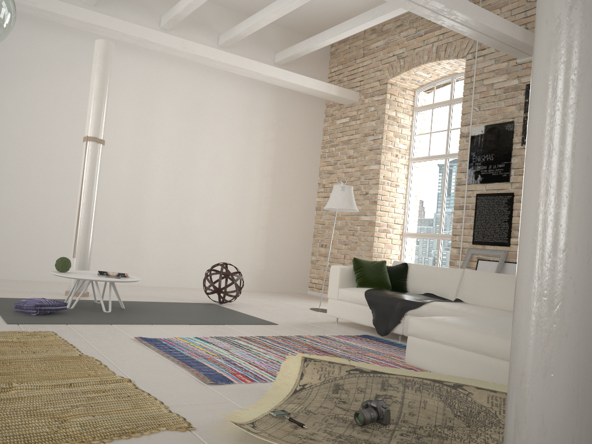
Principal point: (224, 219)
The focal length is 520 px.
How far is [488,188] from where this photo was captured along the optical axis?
6.75 meters

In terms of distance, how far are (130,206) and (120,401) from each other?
5.67 metres

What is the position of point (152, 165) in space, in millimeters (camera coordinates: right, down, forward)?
(-1149, -850, 8157)

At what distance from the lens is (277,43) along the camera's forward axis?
30.5 feet

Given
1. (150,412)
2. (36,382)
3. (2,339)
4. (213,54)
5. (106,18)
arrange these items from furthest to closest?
1. (213,54)
2. (106,18)
3. (2,339)
4. (36,382)
5. (150,412)

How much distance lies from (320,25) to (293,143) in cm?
210

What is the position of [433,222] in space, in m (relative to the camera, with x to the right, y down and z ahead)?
(3.34, 0.06, 8.26)

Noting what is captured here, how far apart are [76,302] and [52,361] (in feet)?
6.69

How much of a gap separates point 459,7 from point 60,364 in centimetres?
524

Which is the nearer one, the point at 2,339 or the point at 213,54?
the point at 2,339

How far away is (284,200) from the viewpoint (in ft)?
30.9

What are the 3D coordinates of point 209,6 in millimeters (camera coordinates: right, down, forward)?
(-257, -3565, 8616)

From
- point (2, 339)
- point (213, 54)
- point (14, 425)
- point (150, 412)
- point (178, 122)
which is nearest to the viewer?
point (14, 425)

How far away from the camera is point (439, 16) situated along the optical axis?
18.4 ft

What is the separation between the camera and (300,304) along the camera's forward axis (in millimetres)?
7616

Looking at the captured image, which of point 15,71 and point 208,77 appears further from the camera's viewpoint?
point 208,77

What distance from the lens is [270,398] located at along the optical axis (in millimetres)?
2804

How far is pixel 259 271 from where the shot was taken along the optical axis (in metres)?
9.17

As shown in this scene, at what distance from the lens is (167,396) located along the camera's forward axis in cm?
267

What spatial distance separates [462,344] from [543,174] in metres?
2.21

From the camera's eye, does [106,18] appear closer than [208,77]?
Yes

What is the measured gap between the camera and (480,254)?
676 centimetres

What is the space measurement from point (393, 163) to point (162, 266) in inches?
165
